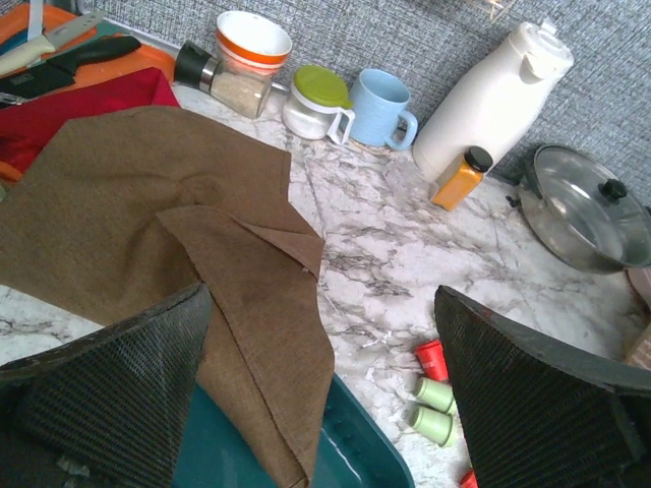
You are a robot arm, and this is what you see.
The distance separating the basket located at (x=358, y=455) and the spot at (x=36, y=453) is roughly 36.8 cm.
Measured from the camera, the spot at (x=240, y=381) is 31.7 cm away.
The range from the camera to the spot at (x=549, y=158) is 75.7 cm.
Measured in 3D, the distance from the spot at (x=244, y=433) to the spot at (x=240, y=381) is 4.3 cm.
